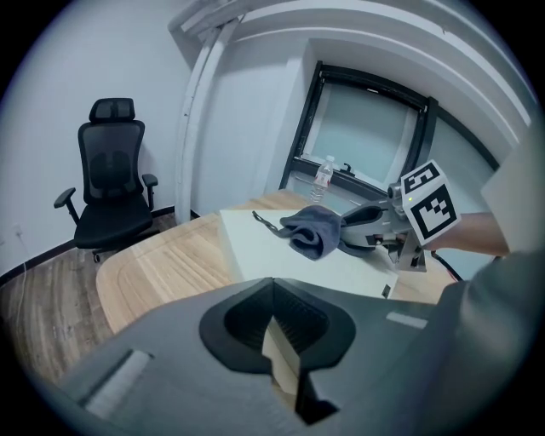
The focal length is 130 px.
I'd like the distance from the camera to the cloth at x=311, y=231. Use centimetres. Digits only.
18.5

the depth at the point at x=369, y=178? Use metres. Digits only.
0.832

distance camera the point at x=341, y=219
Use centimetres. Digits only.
21.2

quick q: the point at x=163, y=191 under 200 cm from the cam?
Yep.

